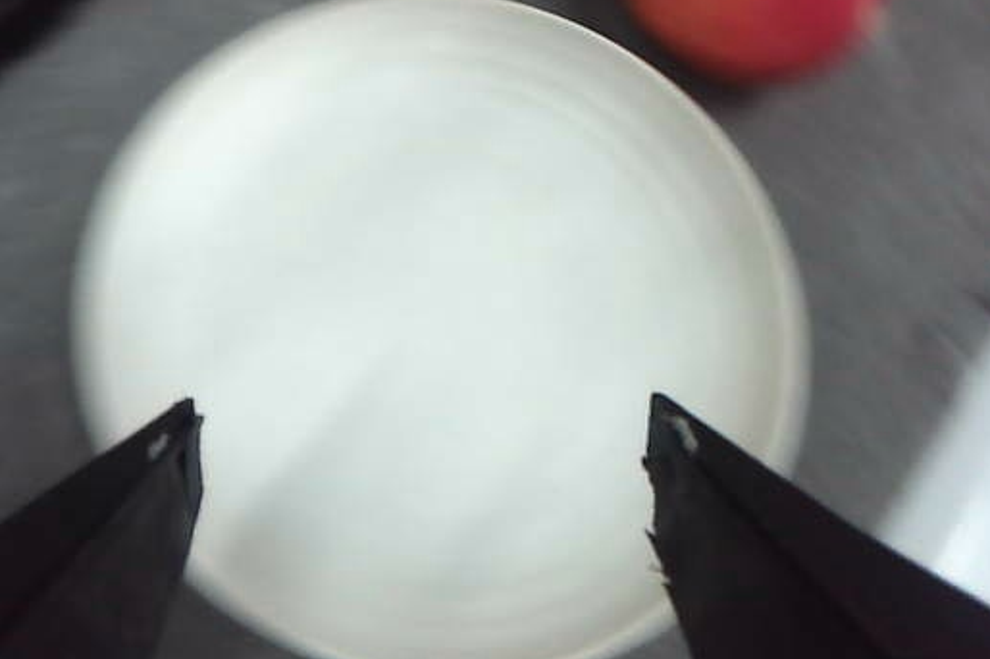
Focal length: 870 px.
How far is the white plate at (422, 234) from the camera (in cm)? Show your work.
True size ≈ 20.6 cm
Edges: (225, 609), (641, 61)
Size in the image = √((641 − 225)² + (609 − 61)²) = 688 px
Depth = focal length × true size / size in the image = 870 × 20.6 / 688 = 26.0 cm
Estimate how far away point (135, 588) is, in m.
0.102
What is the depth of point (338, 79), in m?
0.295
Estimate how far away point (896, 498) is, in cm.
26.1
